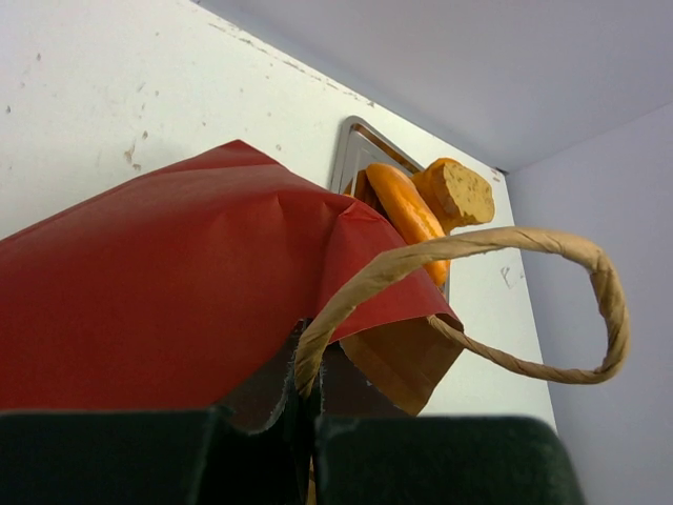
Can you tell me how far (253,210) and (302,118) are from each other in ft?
1.404

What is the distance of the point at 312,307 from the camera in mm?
149

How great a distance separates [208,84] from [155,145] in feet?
0.372

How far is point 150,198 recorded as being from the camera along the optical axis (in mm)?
189

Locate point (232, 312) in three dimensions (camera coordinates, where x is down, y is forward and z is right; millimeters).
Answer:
(21, 153, -41)

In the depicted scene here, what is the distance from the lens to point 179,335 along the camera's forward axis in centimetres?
14.9

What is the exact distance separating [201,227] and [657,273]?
0.868 m

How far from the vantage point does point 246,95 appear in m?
0.506

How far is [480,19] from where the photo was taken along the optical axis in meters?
0.579

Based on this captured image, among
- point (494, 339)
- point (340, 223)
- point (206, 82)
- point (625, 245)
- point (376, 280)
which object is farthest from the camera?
point (625, 245)

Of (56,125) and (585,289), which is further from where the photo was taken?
(585,289)

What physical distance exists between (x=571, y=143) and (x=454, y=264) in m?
0.438

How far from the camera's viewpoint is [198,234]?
6.43 inches

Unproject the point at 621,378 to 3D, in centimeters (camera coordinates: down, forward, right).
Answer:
(23.0, 76.3, 52.5)

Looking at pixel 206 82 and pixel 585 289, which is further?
pixel 585 289

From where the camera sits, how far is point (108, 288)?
0.157m

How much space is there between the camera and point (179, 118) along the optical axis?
434 millimetres

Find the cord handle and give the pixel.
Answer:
[607,286]
